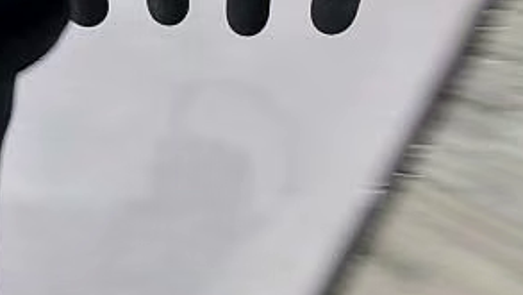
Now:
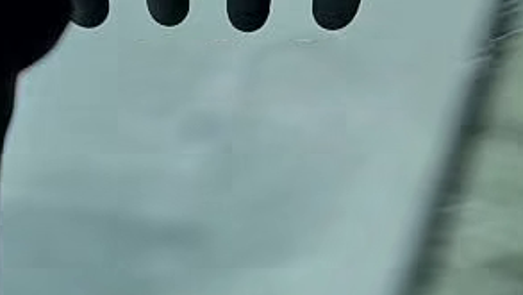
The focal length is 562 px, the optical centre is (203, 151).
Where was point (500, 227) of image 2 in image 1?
out of view
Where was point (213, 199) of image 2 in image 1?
[99, 267]
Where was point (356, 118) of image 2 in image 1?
[253, 221]
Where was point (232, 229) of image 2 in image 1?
out of view
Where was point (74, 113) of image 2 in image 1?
out of view
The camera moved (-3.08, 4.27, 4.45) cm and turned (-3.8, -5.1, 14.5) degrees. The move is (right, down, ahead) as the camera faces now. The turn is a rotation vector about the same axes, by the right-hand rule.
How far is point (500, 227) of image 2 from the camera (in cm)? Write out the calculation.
Match in image 1: out of view, so can't triangulate
Depth by eye: about 66.6 cm
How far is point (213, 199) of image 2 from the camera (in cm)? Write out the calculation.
Match in image 1: (99, 267)
Lens distortion: small
Without the rotation = (99, 267) rotated by (3.8, 5.1, -14.5) degrees = (177, 244)
Disparity in y = 244 - 199 = 45 px
Pixels from centre = 244 - 151 = 93 px
Depth = (focal length * move down - pixels from centre * move ahead) / disparity = (562 * 4.27 - 93 * 4.45) / 45 = (2399.74 - 413.85) / 45 = 1985.89 / 45 = 44.1 cm
